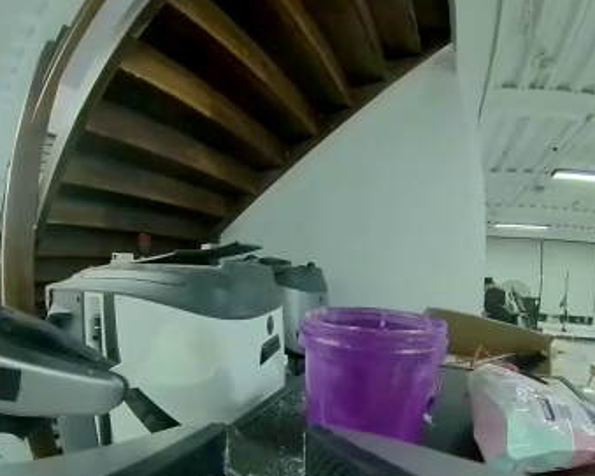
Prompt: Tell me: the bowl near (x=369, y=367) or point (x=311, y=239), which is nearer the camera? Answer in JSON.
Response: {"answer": "bowl near (x=369, y=367)"}

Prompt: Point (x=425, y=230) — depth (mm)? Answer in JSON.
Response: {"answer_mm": 1554}

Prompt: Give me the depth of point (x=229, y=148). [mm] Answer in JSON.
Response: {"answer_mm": 1546}

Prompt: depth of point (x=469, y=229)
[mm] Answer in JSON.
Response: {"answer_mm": 1504}

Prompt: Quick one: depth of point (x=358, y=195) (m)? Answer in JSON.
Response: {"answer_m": 1.685}

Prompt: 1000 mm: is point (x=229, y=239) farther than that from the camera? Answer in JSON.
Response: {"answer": true}

